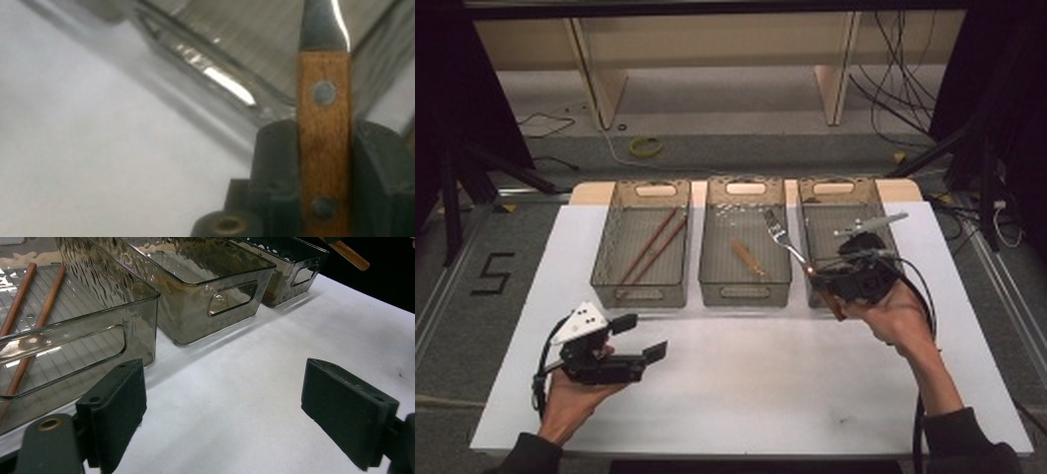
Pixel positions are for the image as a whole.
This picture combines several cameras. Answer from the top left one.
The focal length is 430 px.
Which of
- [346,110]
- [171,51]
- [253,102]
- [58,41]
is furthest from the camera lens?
[58,41]

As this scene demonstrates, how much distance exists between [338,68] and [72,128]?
23.3 cm

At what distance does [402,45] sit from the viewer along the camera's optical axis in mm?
204

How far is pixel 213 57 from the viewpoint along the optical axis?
7.44 inches

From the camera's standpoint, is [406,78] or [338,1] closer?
[338,1]

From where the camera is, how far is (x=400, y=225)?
0.214 feet

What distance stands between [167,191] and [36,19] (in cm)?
18.2

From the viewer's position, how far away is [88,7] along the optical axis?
320 millimetres

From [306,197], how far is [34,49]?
0.959 feet

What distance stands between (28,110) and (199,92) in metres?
0.118

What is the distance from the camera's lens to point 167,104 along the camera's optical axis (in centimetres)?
27.5

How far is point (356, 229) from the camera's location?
0.082 meters

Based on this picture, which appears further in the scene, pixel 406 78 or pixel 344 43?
pixel 406 78

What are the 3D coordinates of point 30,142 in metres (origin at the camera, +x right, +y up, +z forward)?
(-0.109, -0.015, 0.296)

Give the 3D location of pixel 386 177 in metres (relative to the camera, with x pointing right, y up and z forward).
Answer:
(0.030, -0.010, 0.069)

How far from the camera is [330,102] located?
0.277 feet

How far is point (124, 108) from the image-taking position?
0.285 meters

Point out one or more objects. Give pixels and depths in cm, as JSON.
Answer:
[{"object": "riveted handle", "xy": [322, 185], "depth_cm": 8.4}]
